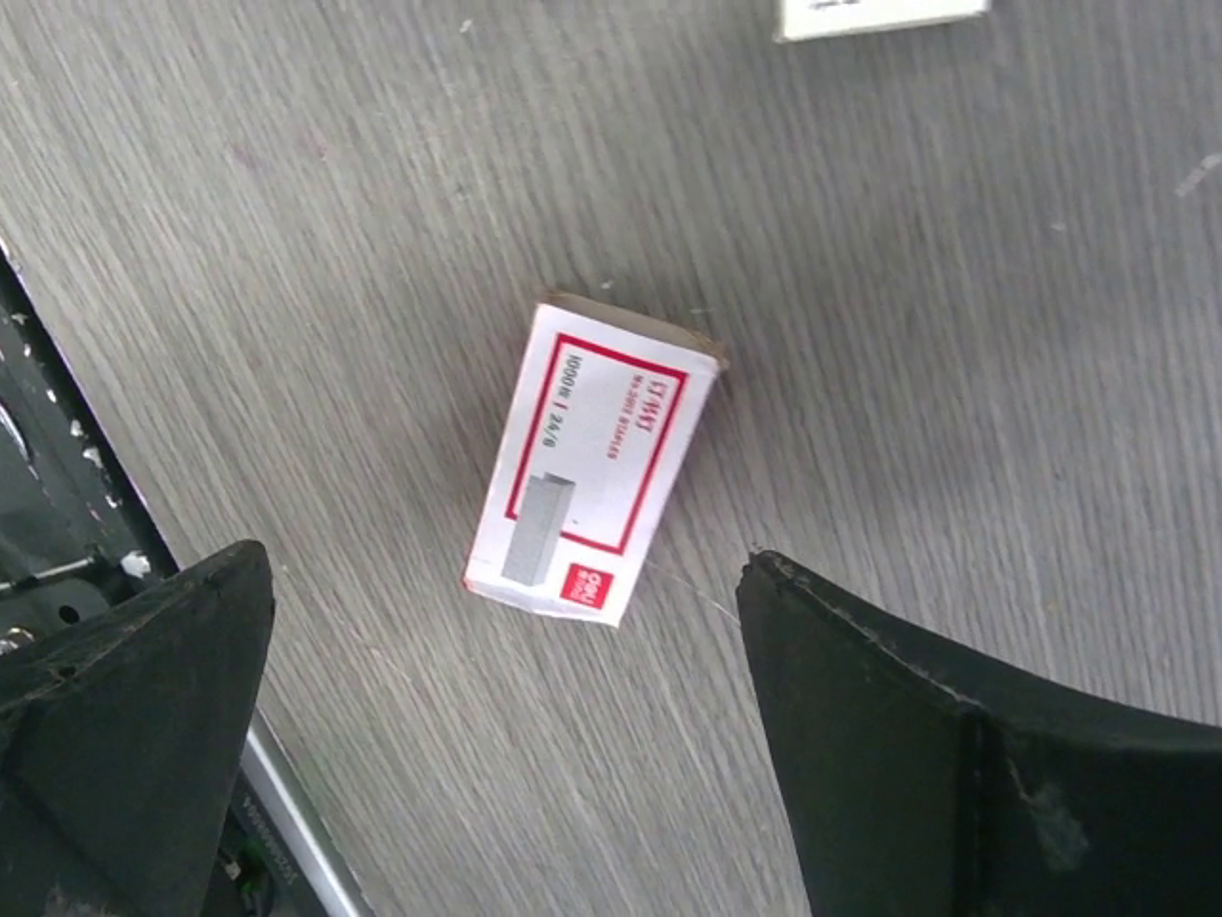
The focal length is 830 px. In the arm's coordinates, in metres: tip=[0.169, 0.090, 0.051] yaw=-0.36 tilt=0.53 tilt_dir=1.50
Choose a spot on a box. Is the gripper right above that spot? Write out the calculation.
Box: pixel (615, 377)
Where the gripper would land: (526, 504)
Gap right in the picture ≈ 0.018 m
Gap up in the picture ≈ 0.029 m
Picture right, in the arm's axes = (cos(yaw), sin(yaw)) = (cos(-0.36), sin(-0.36)) = (0.936, -0.352)
Picture up, in the arm's axes = (-sin(yaw), cos(yaw)) = (0.352, 0.936)
Move = gap right × picture right + gap up × picture up = 0.018 × (0.936, -0.352) + 0.029 × (0.352, 0.936) = (0.027, 0.021) m
New position = tip + move = (0.169, 0.090) + (0.027, 0.021) = (0.196, 0.111) m
Distance to move = √(0.027² + 0.021²) = 0.034 m
Lined up (within 0.02 m)? 0.034 ≥ 0.02, so no
